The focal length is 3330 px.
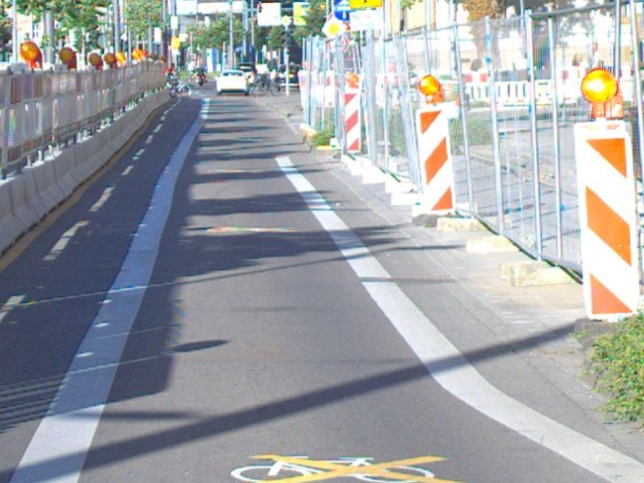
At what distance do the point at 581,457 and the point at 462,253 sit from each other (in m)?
15.2

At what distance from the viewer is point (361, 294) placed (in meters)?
23.7

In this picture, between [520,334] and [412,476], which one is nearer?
[412,476]

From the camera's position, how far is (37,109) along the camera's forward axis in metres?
31.6

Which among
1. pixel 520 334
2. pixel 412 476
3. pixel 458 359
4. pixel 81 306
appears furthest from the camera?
pixel 81 306

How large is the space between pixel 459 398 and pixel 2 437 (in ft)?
9.09

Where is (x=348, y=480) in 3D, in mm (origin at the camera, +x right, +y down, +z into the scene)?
(99, 907, 12766)

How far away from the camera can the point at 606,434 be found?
1452cm

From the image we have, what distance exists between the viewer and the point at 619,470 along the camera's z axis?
43.3 ft

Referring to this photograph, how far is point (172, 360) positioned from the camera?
18265 mm

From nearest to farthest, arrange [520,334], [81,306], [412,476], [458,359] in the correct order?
[412,476], [458,359], [520,334], [81,306]

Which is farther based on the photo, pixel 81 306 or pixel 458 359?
pixel 81 306

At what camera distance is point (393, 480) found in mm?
12760

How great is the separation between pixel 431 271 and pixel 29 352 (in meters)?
8.50

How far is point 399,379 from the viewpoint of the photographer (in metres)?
17.0

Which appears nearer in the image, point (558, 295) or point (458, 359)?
point (458, 359)

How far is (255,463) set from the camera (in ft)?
43.8

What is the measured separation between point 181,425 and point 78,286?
31.5 ft

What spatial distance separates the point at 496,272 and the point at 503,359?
8172 millimetres

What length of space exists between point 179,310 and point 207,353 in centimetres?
332

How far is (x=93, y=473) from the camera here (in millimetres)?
12958

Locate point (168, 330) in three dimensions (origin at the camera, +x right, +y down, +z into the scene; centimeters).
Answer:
(-93, 54, 2032)

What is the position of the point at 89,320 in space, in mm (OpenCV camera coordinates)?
(-1472, 495, 21087)
